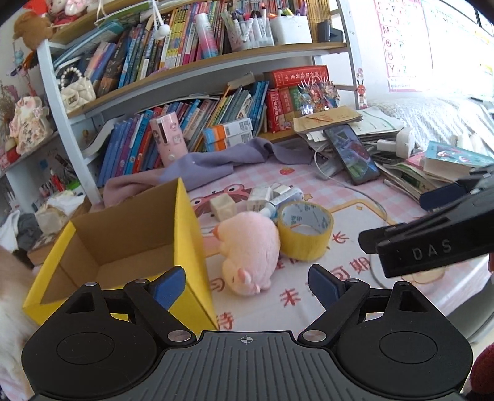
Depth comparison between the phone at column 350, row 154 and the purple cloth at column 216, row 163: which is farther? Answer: The purple cloth
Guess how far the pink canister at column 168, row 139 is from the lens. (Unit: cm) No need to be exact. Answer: About 59 centimeters
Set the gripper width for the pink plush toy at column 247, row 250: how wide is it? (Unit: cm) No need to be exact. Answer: About 7 centimeters
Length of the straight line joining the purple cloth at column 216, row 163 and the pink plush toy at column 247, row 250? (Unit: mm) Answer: About 387 millimeters
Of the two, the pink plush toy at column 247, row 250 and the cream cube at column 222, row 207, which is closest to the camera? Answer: The pink plush toy
